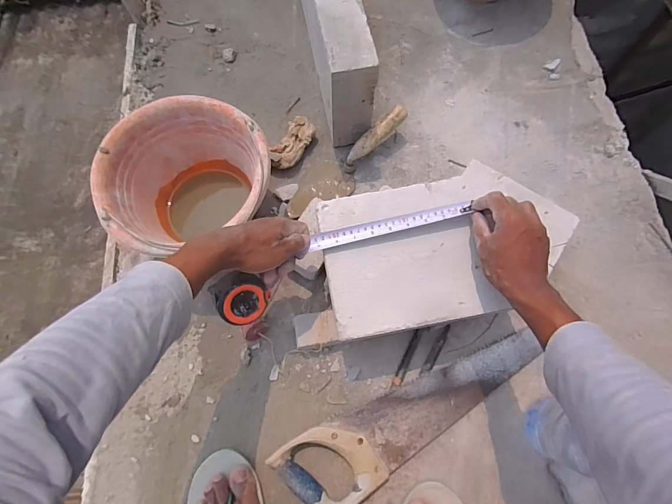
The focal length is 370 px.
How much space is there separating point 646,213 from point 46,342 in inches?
35.49

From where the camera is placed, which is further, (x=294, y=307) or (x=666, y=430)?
(x=294, y=307)

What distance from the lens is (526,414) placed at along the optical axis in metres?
0.594

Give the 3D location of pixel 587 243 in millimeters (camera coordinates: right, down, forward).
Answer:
(456, -15, 677)

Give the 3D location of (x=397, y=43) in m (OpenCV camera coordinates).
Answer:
(0.134, -0.453, 0.812)

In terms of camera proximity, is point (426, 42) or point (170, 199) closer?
point (170, 199)

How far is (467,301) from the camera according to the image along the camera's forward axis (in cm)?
50.0

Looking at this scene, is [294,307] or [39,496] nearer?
[39,496]

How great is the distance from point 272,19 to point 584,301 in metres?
0.853

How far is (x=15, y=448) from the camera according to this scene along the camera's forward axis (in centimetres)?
22.4

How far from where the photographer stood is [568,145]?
73.2cm

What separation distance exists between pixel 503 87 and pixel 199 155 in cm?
62.8

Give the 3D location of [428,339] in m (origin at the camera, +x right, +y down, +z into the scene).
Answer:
(0.154, 0.145, 0.622)

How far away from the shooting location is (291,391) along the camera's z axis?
609 millimetres

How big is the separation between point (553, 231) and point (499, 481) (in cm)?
39.9

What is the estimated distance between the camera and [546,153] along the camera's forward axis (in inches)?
28.65

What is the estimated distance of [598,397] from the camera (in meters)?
0.314

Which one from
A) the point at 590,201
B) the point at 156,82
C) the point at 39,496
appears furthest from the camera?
the point at 156,82

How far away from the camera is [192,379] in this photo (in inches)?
24.20

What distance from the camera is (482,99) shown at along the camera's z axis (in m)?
0.766

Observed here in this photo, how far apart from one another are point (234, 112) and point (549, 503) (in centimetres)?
76.6

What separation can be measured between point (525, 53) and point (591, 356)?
718 mm

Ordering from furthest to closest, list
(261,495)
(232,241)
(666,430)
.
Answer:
(261,495)
(232,241)
(666,430)
